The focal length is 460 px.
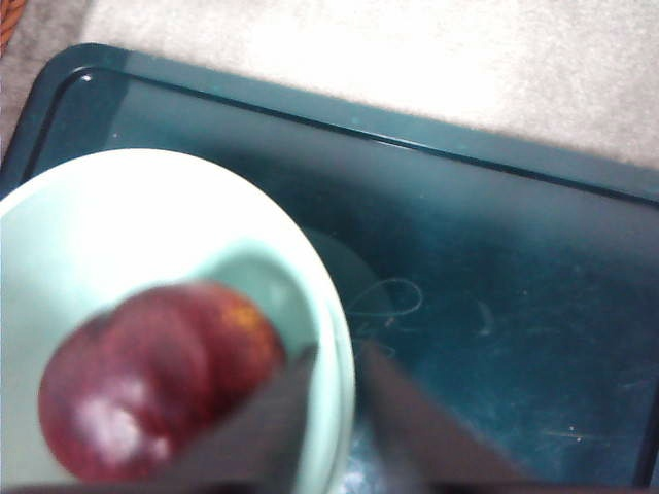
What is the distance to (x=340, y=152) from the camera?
16.9cm

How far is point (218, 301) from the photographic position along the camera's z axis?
124 mm

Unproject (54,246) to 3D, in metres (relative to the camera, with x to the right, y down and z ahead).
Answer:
(-0.086, 0.000, 0.142)

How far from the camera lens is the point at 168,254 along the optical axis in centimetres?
15.1

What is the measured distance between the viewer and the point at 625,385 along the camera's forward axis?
14.0cm

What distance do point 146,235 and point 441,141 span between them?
10.2 centimetres

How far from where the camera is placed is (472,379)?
14.9 cm

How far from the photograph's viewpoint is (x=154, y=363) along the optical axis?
0.351ft

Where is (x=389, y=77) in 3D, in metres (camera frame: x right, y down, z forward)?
(0.019, -0.062, 0.172)

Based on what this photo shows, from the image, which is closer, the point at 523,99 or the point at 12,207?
the point at 12,207

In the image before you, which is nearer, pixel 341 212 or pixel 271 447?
pixel 271 447

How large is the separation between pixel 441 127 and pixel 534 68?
0.039 metres

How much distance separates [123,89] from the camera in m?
0.192

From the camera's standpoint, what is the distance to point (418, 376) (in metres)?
0.153

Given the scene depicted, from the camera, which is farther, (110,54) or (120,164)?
(110,54)

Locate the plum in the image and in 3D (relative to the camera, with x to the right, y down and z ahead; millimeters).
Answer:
[155, 382], at (-41, 31, 106)

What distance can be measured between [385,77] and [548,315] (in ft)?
0.331

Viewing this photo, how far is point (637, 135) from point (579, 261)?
1.84 inches
